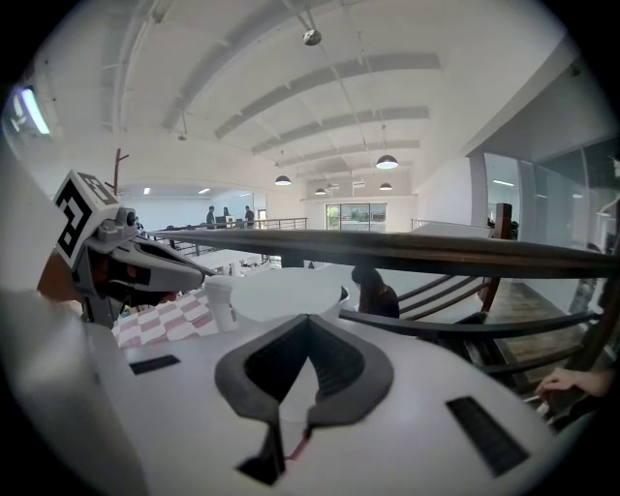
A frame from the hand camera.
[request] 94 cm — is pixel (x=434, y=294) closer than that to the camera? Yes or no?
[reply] No.
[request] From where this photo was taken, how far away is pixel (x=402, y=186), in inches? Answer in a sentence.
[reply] The camera is separated from pixel (x=402, y=186) by 204.2 in.
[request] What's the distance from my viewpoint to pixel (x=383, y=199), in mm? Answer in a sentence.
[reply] Pixel (x=383, y=199) appears at a camera distance of 5567 mm.
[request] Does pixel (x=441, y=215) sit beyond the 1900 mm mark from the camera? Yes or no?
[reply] Yes.
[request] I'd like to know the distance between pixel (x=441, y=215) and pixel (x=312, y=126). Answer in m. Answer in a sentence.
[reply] The real-world distance between pixel (x=441, y=215) and pixel (x=312, y=126) is approximately 4.298 m.
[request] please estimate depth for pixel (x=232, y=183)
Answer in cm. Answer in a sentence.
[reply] Measured from the camera, pixel (x=232, y=183) is 443.3 cm away.
